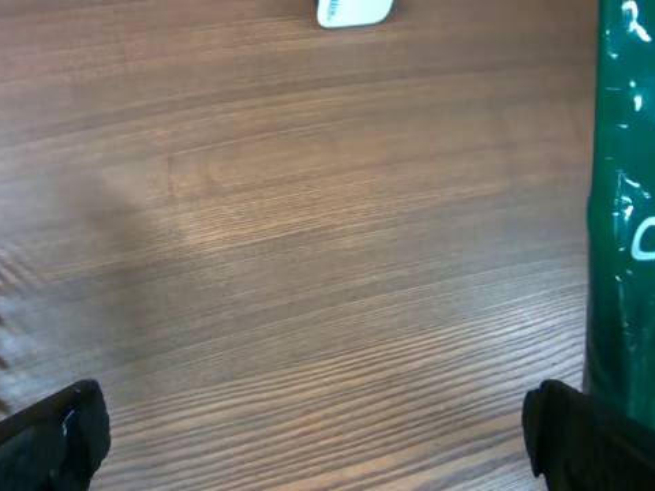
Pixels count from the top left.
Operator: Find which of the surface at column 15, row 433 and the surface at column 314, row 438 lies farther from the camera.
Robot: surface at column 314, row 438
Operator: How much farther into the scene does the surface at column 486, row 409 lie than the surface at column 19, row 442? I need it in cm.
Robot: 36.1
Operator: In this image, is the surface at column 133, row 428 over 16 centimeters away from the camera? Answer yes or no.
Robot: yes
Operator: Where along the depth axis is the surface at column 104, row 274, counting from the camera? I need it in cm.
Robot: 39.1
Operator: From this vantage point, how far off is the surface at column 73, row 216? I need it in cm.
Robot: 39.8
